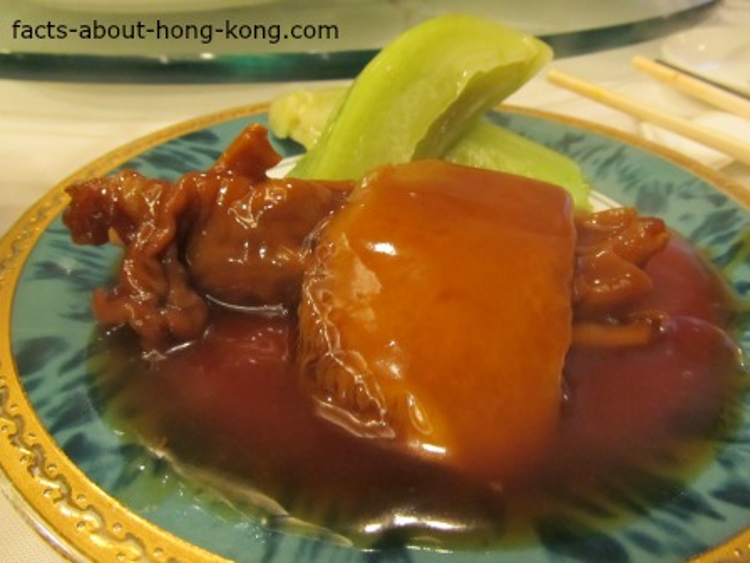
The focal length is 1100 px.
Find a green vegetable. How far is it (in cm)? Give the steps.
Pixel: (464, 151)
Edge pixels: (270, 108), (585, 178)
Size in the image = √((585 − 270)² + (178 − 108)²) = 323 px
Physical size ≈ 10.1 cm
Depth = focal length × physical size / size in the image = 1100 × 10.1 / 323 = 34.4 cm
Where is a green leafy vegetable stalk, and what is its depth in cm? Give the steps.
Pixel: (427, 106)
Edge pixels: (270, 123), (551, 56)
Size in the image = √((551 − 270)² + (123 − 56)²) = 289 px
Physical size ≈ 8.5 cm
Depth = focal length × physical size / size in the image = 1100 × 8.5 / 289 = 32.4 cm
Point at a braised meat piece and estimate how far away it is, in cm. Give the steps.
Pixel: (201, 240)
Edge pixels: (94, 297), (349, 190)
Size in the image = √((349 − 94)² + (297 − 190)²) = 277 px
Physical size ≈ 6.9 cm
Depth = focal length × physical size / size in the image = 1100 × 6.9 / 277 = 27.4 cm
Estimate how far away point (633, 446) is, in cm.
25.5
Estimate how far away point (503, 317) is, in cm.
25.0
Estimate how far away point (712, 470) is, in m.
0.248
